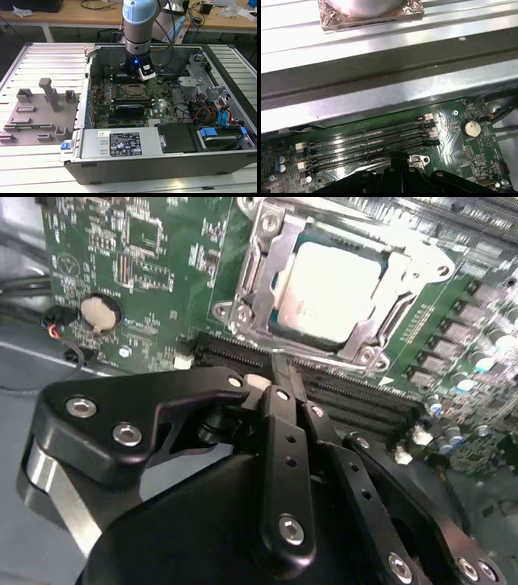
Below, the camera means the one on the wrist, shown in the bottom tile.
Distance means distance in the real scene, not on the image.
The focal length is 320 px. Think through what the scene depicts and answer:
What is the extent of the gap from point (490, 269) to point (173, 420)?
0.15 m

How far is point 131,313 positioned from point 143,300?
1.3cm

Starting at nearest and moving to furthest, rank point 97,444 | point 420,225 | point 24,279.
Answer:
point 97,444 < point 420,225 < point 24,279

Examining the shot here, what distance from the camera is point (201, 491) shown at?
7.1 cm

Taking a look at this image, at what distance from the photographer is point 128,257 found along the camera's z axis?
0.540ft

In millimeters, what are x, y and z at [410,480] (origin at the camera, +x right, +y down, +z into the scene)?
(51, 31, 107)

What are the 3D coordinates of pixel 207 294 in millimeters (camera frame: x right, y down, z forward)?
(-27, -51, 171)

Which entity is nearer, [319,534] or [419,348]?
[319,534]

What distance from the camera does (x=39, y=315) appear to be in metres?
0.21

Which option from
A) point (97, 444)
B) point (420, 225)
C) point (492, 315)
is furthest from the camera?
point (492, 315)

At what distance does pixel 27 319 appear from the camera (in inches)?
8.45

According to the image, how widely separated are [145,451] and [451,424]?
202mm

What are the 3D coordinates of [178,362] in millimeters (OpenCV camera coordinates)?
(-44, -15, 179)

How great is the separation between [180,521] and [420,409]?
0.17 m

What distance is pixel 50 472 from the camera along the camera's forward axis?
69 millimetres

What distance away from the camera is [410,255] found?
0.468 ft

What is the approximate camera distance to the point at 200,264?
0.16m

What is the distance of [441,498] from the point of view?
0.680 feet

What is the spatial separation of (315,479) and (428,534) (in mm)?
35

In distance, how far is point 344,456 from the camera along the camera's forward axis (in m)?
0.10

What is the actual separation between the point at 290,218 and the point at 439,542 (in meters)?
0.13

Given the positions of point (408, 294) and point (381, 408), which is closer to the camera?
point (408, 294)

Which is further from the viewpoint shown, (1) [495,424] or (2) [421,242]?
(1) [495,424]
